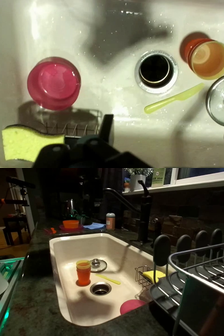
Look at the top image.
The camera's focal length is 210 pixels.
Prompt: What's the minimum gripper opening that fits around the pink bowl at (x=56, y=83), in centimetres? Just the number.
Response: 12.2

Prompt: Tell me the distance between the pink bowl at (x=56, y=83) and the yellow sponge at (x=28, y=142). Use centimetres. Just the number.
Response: 17.7

